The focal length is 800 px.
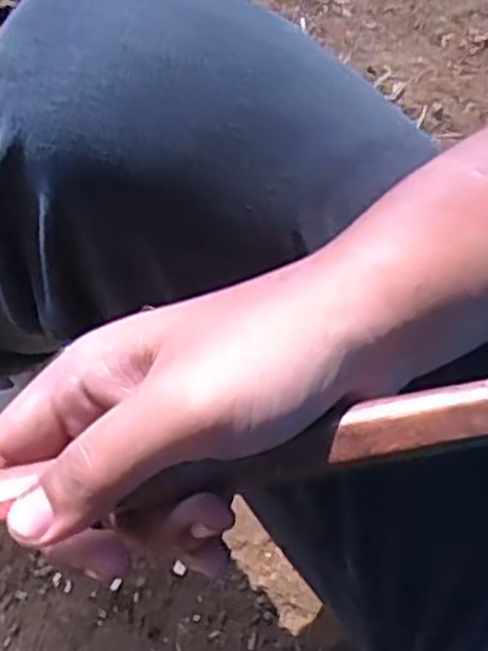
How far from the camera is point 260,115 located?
10.68 inches

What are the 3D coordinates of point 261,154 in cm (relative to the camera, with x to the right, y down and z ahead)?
(0.6, -5.8, 27.2)

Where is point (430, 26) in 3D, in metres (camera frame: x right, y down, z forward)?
(0.169, -0.273, 0.736)

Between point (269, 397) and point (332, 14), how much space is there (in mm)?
629

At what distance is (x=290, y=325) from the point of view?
22.8 cm

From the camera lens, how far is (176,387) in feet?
0.71

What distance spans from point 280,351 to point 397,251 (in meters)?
0.05

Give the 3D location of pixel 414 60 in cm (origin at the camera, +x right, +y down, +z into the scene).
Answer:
(15.2, -23.7, 72.1)

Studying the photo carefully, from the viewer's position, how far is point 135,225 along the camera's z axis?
281 mm

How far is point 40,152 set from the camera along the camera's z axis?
0.907 feet

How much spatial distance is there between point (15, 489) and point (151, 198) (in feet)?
0.35

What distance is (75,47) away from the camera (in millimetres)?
266

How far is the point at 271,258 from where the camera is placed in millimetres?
284

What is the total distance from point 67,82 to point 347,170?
10.1 cm

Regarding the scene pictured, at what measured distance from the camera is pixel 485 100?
2.287 feet

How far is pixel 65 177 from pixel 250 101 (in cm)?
6.9

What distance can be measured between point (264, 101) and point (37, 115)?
3.07 inches

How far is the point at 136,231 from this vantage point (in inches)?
11.10
